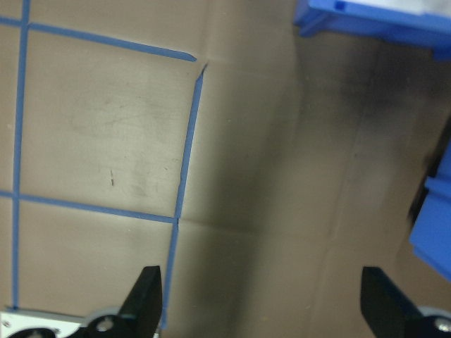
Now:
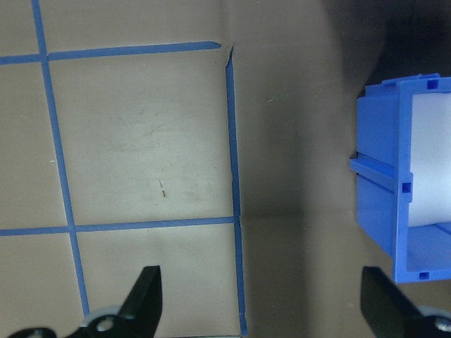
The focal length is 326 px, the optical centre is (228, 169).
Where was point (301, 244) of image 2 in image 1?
[229, 256]
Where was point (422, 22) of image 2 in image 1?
[377, 85]
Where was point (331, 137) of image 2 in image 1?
[277, 167]
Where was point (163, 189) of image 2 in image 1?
[112, 178]
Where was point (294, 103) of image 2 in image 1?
[250, 128]
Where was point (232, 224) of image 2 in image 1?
[170, 224]
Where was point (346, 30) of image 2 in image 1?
[311, 75]
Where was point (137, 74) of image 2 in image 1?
[112, 65]
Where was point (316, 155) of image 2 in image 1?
[260, 180]
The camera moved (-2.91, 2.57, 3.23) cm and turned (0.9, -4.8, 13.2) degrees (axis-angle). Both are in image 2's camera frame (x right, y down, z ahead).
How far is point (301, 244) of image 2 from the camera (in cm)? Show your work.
In image 1: (229, 256)
Lens distortion: small
Without the rotation = (229, 256) rotated by (-0.9, 4.8, -13.2) degrees = (277, 256)
Parallax in x = 277 - 301 = -24 px
Pixels from centre = 277 - 228 = 49 px
Depth = (focal length · move right - pixels from centre · move ahead) / parallax = (326 · (-2.91) - 49 · 3.23) / (-24) = (-948.66 - 158.27) / (-24) = -1106.93 / (-24) = 46.1 cm
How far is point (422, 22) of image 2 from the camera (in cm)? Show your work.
In image 1: (377, 85)
Lens distortion: small
Without the rotation = (377, 85) rotated by (-0.9, 4.8, -13.2) degrees = (386, 51)
Parallax in x = 386 - 422 = -36 px
Pixels from centre = 386 - 228 = 158 px
Depth = (focal length · move right - pixels from centre · move ahead) / parallax = (326 · (-2.91) - 158 · 3.23) / (-36) = (-948.66 - 510.34) / (-36) = -1459 / (-36) = 40.5 cm
